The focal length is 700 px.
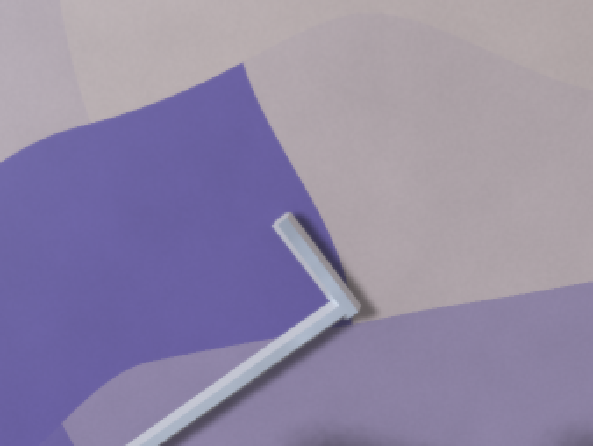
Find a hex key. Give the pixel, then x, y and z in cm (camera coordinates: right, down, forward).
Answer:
(262, 359), at (-0.7, 2.8, 14.3)

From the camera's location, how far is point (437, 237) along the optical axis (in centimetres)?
14.5

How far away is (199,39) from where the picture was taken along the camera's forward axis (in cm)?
13.3

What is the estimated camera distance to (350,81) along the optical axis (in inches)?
5.38

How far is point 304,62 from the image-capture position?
13.5 cm

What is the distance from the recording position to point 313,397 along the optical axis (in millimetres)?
150

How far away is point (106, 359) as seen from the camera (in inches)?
5.66

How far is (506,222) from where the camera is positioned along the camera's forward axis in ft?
0.476

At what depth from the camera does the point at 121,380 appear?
0.476 feet
